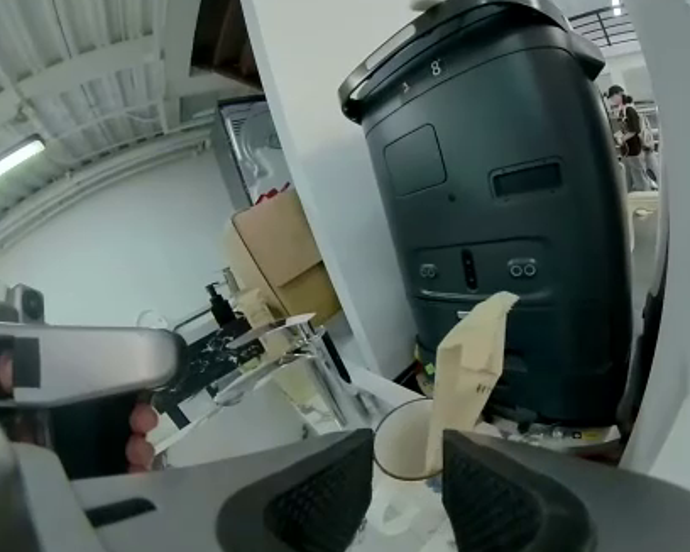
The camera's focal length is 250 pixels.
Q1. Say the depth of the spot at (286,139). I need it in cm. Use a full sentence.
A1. The camera sees the spot at (286,139) at a depth of 76.4cm.

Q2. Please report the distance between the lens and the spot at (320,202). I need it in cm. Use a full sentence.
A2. From where the picture was taken, the spot at (320,202) is about 78.1cm away.

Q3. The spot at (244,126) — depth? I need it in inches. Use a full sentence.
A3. Relative to the camera, the spot at (244,126) sits at a depth of 58.4in.

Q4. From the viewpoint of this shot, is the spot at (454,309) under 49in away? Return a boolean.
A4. True

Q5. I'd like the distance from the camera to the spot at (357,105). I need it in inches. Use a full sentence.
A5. The spot at (357,105) is at a depth of 22.9in.

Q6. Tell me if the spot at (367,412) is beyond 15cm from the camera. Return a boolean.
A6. True

